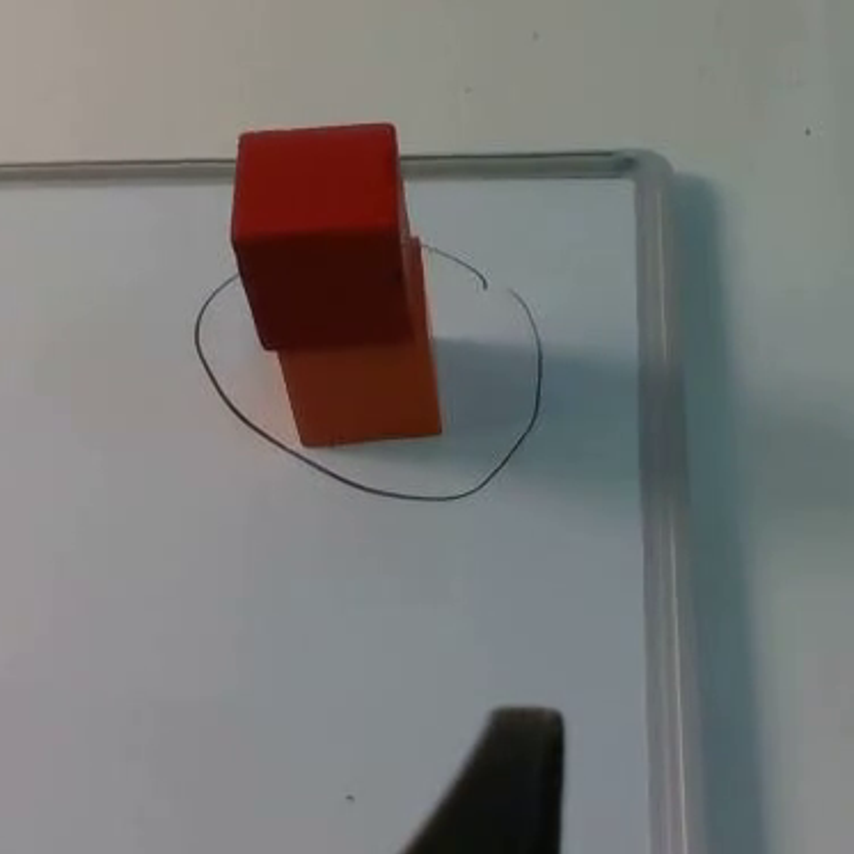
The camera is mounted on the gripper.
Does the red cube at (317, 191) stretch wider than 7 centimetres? no
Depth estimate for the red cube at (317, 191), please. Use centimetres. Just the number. 41.7
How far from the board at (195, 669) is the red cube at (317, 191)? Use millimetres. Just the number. 151
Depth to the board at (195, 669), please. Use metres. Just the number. 0.429
